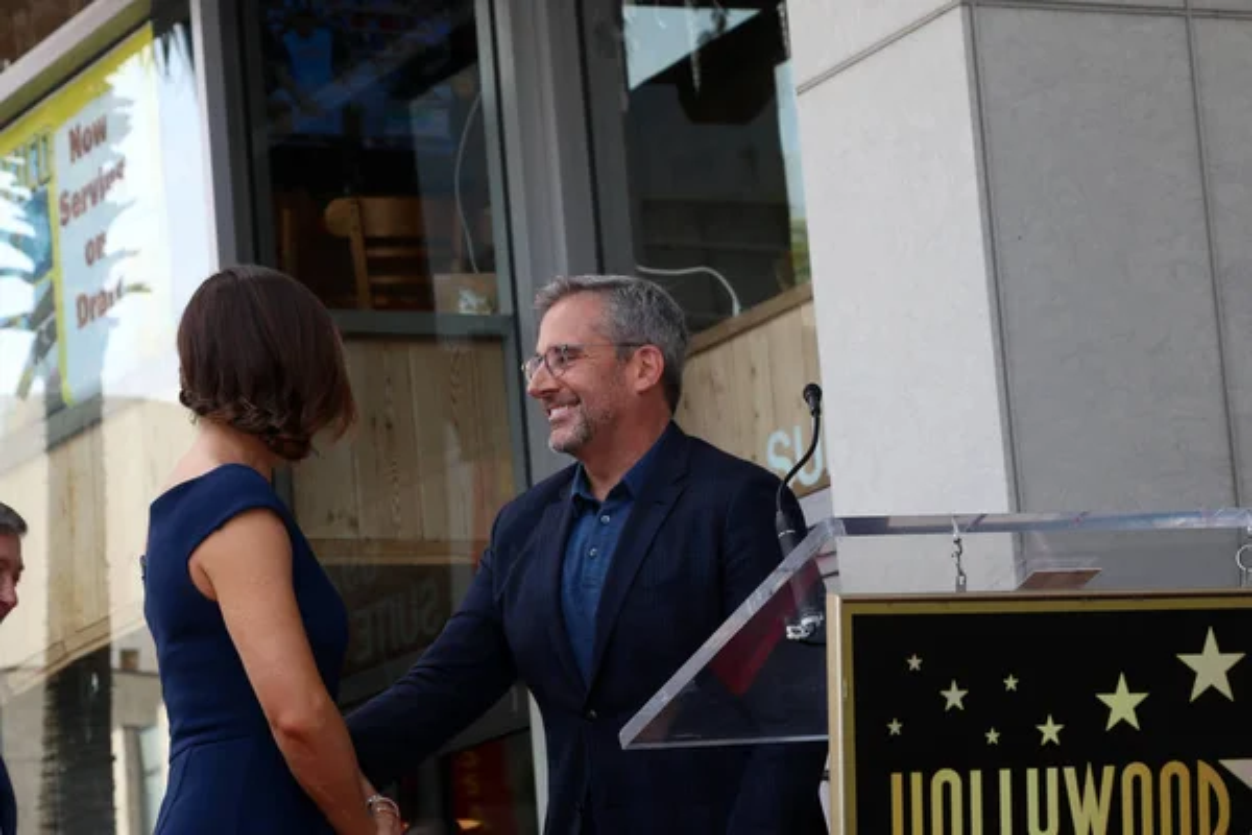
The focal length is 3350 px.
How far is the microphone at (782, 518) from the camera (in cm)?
535.5
